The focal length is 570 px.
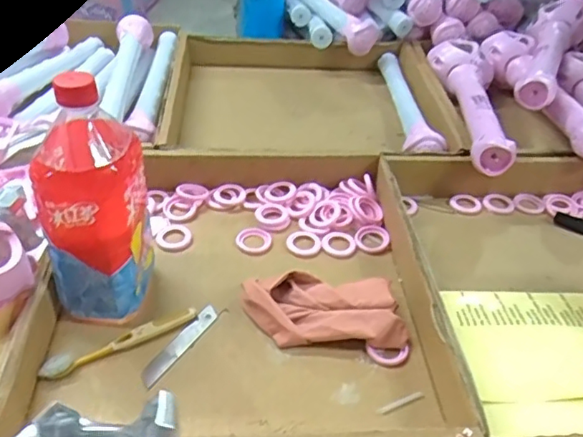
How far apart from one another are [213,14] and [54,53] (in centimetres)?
37.0

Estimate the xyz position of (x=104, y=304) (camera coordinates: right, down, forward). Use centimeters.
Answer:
(-16.4, 7.6, 50.5)

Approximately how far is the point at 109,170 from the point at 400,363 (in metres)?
0.296

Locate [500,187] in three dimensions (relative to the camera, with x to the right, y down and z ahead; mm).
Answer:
(259, -39, 713)

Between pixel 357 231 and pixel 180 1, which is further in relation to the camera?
pixel 180 1

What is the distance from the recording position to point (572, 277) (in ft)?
2.015

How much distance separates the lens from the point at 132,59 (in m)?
0.826

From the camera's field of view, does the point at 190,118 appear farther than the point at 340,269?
Yes

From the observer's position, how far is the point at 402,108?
2.723ft

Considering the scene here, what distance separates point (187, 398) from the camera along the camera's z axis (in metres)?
0.462

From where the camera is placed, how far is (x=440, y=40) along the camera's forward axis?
918mm

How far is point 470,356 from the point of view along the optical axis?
50.8 centimetres

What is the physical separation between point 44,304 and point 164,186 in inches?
8.39

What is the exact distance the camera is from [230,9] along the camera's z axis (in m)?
1.127

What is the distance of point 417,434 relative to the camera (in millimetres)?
396

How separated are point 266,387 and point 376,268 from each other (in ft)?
0.642

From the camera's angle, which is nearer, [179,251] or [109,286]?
[109,286]

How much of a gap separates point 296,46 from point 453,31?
9.84 inches

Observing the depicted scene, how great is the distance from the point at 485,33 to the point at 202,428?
32.19 inches

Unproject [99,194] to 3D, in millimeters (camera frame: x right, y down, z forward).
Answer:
(-147, -18, 441)

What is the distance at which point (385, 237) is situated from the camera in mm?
632

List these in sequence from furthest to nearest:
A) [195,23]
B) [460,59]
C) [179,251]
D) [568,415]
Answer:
[195,23]
[460,59]
[179,251]
[568,415]

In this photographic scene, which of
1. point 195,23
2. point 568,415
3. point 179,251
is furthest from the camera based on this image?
point 195,23
